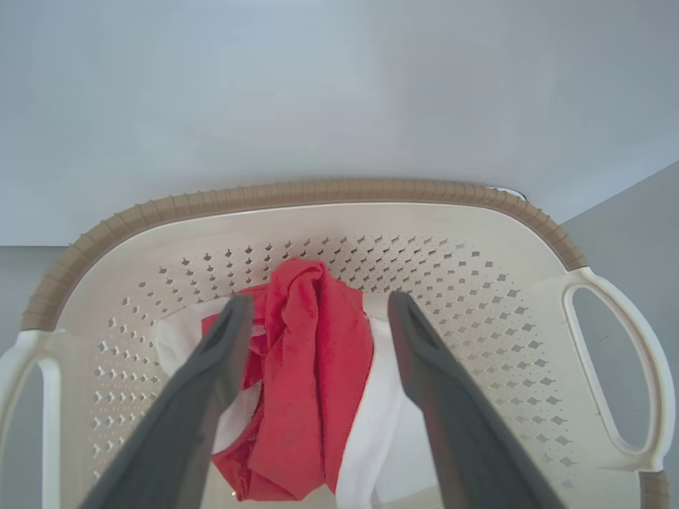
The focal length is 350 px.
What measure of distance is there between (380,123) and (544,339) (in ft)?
0.511

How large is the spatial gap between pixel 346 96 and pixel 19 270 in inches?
11.75

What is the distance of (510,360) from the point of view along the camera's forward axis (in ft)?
0.735

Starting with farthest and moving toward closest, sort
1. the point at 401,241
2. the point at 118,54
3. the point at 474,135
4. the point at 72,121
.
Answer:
1. the point at 401,241
2. the point at 474,135
3. the point at 72,121
4. the point at 118,54

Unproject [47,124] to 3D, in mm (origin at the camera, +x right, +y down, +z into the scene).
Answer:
(-118, -53, 127)

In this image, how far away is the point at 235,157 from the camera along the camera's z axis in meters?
0.166

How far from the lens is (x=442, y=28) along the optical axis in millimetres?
111

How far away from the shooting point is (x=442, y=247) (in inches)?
9.34

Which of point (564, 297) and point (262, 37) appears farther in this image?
point (564, 297)

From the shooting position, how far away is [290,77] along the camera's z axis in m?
0.123

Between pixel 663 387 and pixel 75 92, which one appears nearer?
pixel 75 92

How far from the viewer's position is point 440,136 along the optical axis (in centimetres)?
16.9

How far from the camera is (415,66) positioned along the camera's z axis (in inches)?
4.93

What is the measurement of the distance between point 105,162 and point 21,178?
1.95 inches

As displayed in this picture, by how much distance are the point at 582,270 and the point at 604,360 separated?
0.291 m

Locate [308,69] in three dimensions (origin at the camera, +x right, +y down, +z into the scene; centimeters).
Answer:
(-1.1, -6.6, 12.1)

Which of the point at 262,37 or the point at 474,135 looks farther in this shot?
the point at 474,135

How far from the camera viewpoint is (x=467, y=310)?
24.7cm

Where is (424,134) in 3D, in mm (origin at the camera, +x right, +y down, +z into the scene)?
(41, -58, 166)

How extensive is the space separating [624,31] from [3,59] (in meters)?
0.211

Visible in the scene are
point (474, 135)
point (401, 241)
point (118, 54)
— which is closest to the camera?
point (118, 54)

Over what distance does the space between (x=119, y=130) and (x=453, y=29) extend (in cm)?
13.5

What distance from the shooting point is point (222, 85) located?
4.79 inches
